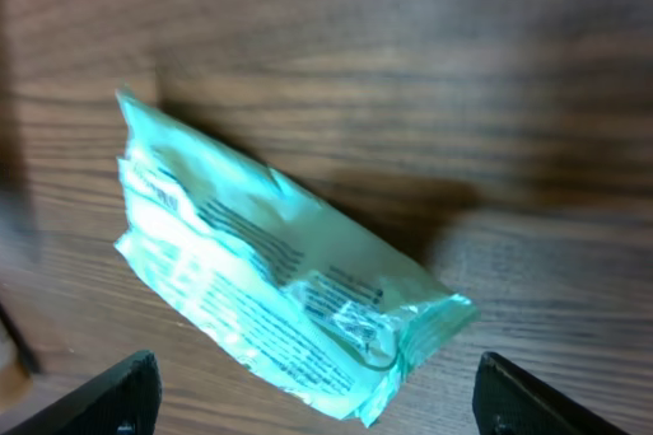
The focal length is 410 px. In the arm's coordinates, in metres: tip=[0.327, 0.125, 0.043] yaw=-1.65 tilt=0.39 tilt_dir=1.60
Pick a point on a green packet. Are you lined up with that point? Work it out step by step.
Green packet: pixel (322, 308)
Going straight down, the gripper lands at: (345, 316)
Gap right in the image ≈ -0.006 m
Gap up in the image ≈ 0.001 m
Image right, in the arm's axes = (cos(yaw), sin(yaw)) = (cos(-1.65), sin(-1.65)) = (-0.079, -0.997)
Image up, in the arm's axes = (-sin(yaw), cos(yaw)) = (0.997, -0.079)
Move = gap right * image right + gap up * image up = -0.006 * (-0.079, -0.997) + 0.001 * (0.997, -0.079) = (0.001, 0.006) m
Goal = tip + move = (0.327, 0.125) + (0.001, 0.006) = (0.328, 0.131) m
Length of the move = sqrt(0.001^2 + 0.006^2) = 0.006 m
Lined up (within 0.02 m)? 0.006 < 0.02, so yes
